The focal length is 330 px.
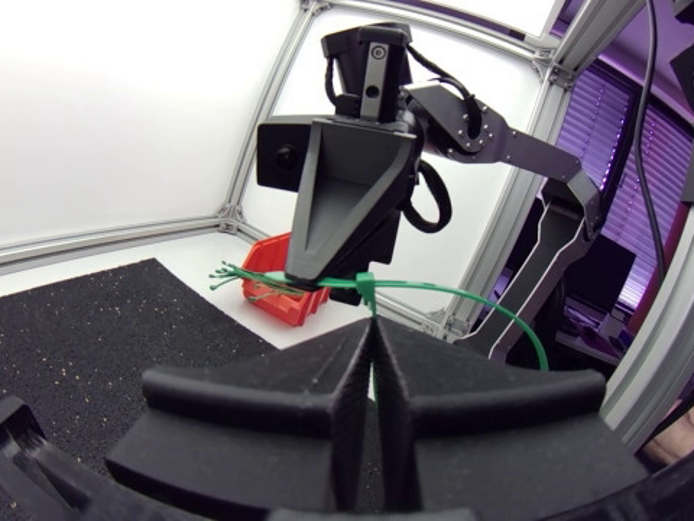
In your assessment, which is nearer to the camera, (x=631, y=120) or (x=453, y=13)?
(x=453, y=13)

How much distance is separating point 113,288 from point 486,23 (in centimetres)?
103.6

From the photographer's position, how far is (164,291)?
53.6cm

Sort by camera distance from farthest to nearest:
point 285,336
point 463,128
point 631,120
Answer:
point 631,120 → point 285,336 → point 463,128

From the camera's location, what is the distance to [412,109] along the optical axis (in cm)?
22.6

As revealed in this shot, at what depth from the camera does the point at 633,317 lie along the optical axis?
59.36 inches

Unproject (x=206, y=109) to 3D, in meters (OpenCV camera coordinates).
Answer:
(-0.360, -0.368, 0.704)

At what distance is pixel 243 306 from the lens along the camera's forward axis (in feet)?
2.08

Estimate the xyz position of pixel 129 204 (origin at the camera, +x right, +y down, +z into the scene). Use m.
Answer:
(-0.503, -0.116, 0.627)

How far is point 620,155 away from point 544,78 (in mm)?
2022

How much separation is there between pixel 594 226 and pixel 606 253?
1.47 meters

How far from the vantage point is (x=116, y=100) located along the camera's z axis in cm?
46.5

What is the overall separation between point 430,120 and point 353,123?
11.3 centimetres

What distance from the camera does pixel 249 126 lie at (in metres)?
0.88

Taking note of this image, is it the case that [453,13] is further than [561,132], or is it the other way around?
[561,132]

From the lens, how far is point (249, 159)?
2.986ft

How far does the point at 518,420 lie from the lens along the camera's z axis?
0.04 metres

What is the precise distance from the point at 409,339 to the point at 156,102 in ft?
2.41

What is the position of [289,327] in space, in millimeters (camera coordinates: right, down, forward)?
(-113, 132, 630)

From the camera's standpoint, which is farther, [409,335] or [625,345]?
[625,345]

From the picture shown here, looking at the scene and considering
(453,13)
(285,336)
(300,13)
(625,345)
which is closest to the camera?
(285,336)

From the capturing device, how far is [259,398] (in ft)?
0.13

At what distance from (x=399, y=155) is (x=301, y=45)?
909 mm
